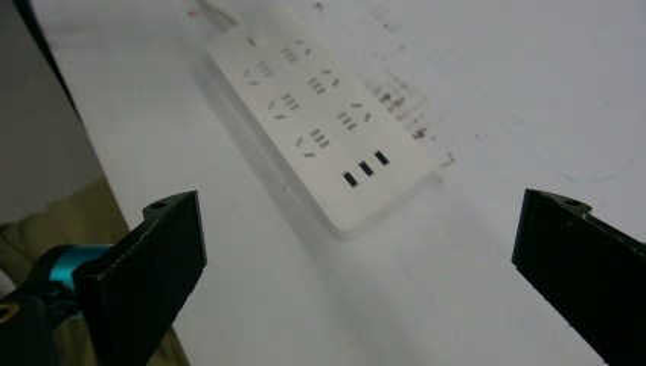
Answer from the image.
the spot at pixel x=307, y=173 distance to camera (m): 0.24
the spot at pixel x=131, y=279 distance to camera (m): 0.06
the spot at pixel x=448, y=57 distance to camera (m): 0.31
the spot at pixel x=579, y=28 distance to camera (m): 0.31
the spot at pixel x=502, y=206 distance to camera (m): 0.25
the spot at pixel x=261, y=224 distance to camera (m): 0.26
